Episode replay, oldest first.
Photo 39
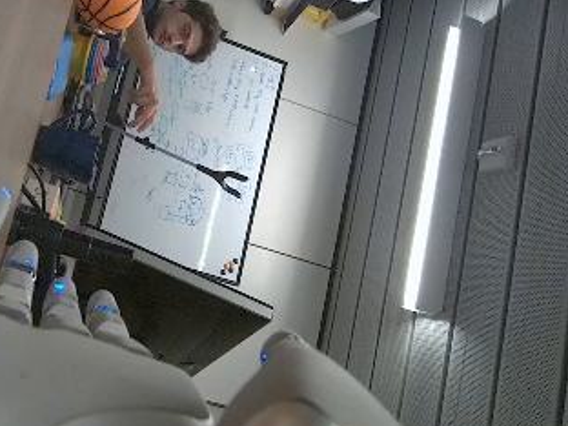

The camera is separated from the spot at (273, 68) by 2.33 m.
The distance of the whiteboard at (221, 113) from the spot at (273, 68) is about 0.39 m.
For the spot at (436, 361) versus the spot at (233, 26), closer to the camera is the spot at (436, 361).
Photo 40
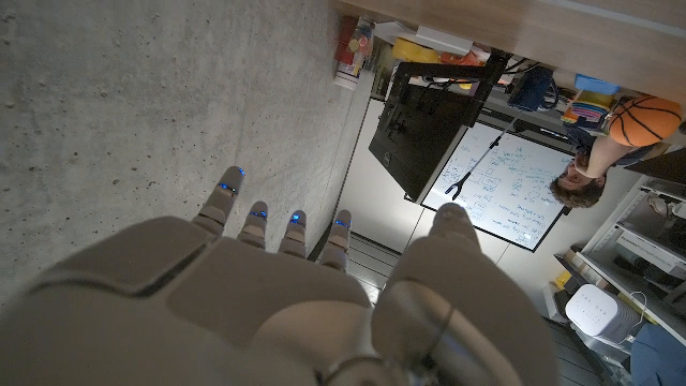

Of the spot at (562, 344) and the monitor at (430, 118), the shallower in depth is the monitor at (430, 118).
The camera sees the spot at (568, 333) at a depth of 2.31 m.
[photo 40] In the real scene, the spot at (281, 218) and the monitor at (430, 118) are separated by 0.73 m, point to point.
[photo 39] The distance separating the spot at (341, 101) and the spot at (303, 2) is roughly 0.59 m.
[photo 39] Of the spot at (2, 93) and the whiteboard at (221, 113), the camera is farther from the whiteboard at (221, 113).
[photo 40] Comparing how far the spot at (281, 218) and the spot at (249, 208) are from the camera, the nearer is the spot at (249, 208).
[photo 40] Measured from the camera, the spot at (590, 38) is 0.37 m away.
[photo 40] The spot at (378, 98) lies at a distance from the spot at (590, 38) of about 0.81 m.
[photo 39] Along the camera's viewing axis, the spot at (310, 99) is 2.68 m out.
